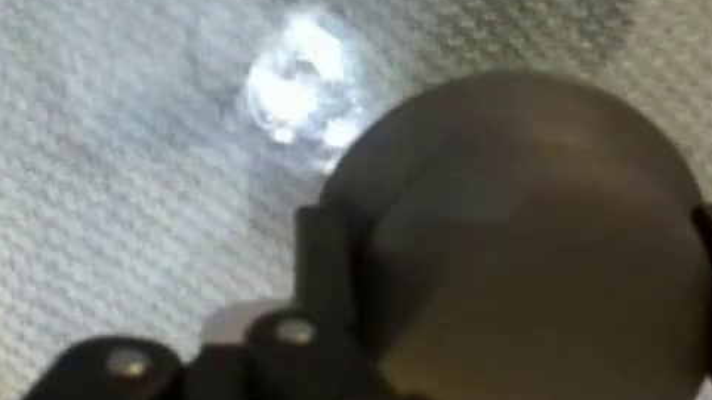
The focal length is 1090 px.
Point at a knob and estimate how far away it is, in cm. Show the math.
Position in the image: (543, 332)
Endpoints: (359, 141), (698, 392)
Size in the image = √((698 − 359)² + (392 − 141)²) = 422 px
Actual size ≈ 6.1 cm
Depth = focal length × actual size ÷ size in the image = 1090 × 6.1 ÷ 422 = 15.8 cm
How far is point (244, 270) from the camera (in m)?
0.259
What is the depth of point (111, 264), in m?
0.256
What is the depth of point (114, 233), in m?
0.253
